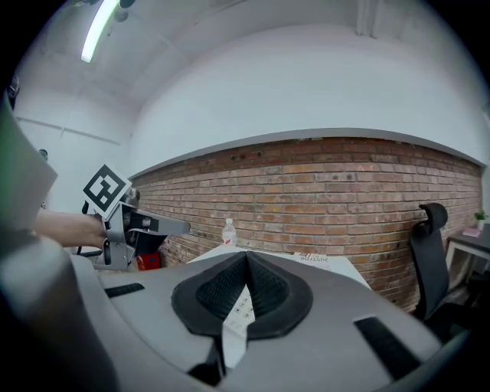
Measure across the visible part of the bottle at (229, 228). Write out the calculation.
True span ≈ 13.2 cm
Endpoints: (229, 218), (229, 245)
Apparent span = 245 - 218 = 27 px
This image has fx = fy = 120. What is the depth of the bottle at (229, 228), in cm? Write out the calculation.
Distance = focal length · true span / apparent span = 120 · 13.2 / 27 = 58.7 cm
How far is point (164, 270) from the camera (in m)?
0.062
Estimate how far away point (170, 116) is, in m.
0.989
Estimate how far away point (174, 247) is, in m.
1.040
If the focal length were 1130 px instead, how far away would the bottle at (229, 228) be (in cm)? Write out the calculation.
Distance = focal length · true span / apparent span = 1130 · 13.2 / 27 = 552.4 cm
